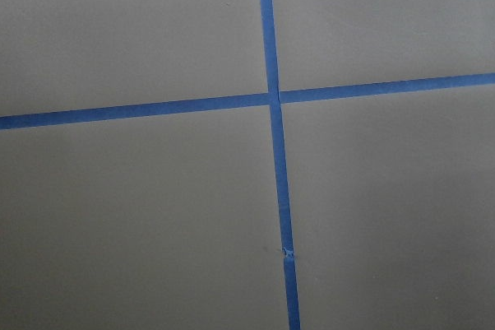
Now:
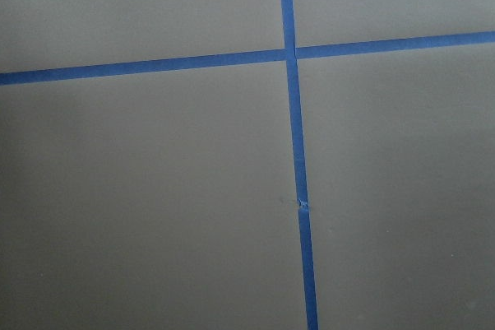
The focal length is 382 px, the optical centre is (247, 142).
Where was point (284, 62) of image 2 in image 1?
[267, 107]
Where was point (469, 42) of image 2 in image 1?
[452, 85]
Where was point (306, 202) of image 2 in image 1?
[291, 251]
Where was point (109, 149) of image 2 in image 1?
[80, 201]
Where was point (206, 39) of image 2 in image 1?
[186, 82]
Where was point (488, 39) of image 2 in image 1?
[470, 83]
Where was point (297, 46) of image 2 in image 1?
[280, 90]
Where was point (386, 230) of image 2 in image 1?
[373, 276]
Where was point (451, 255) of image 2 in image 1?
[437, 298]
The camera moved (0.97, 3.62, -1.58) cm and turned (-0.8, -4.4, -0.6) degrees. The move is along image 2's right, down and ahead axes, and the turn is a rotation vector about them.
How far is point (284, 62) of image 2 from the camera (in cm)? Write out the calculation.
Match in image 1: (267, 107)
Lens distortion: small
With the camera's turn undone = (267, 107) rotated by (0.8, 4.4, 0.6) degrees = (297, 102)
Parallax in y = 102 - 62 = 40 px
Pixels from centre = 102 - 142 = -40 px
Depth = (focal length * move down - pixels from centre * move ahead) / parallax = (382 * 3.62 - (-40) * (-1.58)) / 40 = (1382.84 - 63.2) / 40 = 1319.64 / 40 = 33.0 cm
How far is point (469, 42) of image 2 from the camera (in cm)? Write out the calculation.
Match in image 1: (452, 85)
Lens distortion: small
With the camera's turn undone = (452, 85) rotated by (0.8, 4.4, 0.6) degrees = (493, 79)
Parallax in y = 79 - 42 = 37 px
Pixels from centre = 79 - 142 = -63 px
Depth = (focal length * move down - pixels from centre * move ahead) / parallax = (382 * 3.62 - (-63) * (-1.58)) / 37 = (1382.84 - 99.54) / 37 = 1283.3 / 37 = 34.7 cm
